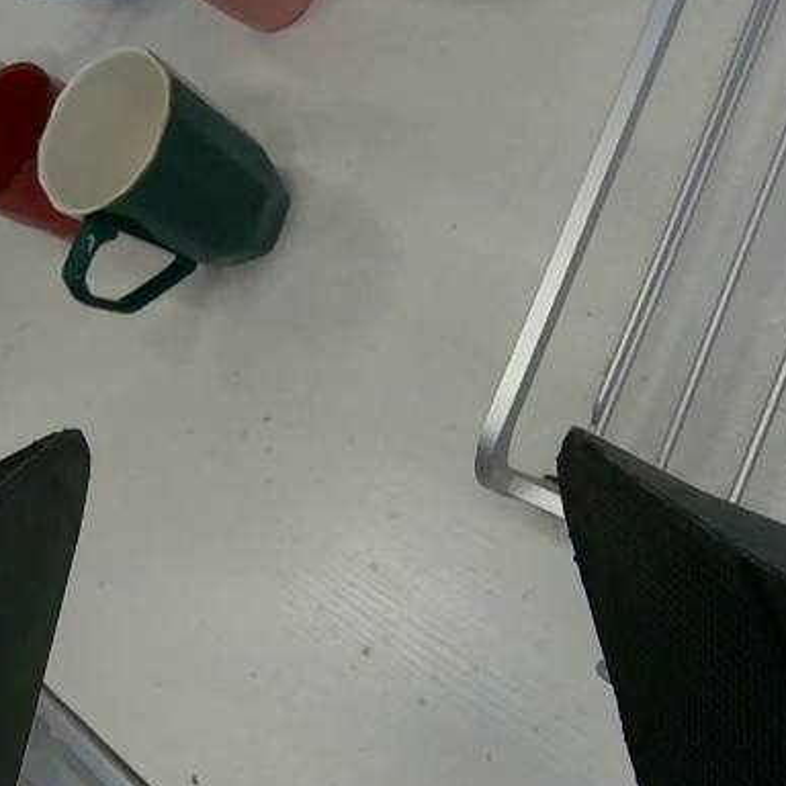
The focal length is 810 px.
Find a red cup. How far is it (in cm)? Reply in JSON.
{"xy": [3, 125], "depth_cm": 48.9}
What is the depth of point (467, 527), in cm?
34.5
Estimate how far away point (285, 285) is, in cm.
43.1
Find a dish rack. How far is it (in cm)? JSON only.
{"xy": [780, 389], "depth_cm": 29.3}
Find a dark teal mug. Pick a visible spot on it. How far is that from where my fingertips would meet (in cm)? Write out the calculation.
Where the fingertips would meet: at (318, 429), depth ≈ 14.9 cm
Dark teal mug: at (101, 166), depth ≈ 39.4 cm
Ahead = object depth - fingertip depth = 39.4 - 14.9 = 24.5 cm
Right of the fingertips ≈ -10.9 cm
Down from the fingertips ≈ -9.9 cm
Distance = √(ahead² + right² + down²) = √(24.5² + (-10.9)² + (-9.9)²) = 28.6 cm
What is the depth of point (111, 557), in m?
0.447
